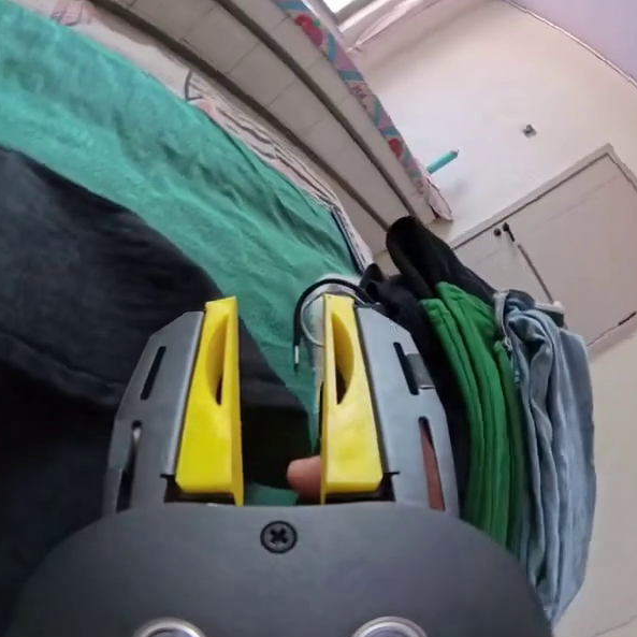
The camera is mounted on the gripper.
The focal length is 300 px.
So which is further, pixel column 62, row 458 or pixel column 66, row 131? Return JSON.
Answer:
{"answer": "pixel column 66, row 131"}
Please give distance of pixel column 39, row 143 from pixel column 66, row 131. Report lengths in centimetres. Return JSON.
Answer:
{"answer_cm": 4}
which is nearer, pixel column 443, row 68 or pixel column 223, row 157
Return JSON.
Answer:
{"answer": "pixel column 223, row 157"}
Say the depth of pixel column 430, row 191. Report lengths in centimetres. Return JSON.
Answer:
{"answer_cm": 175}
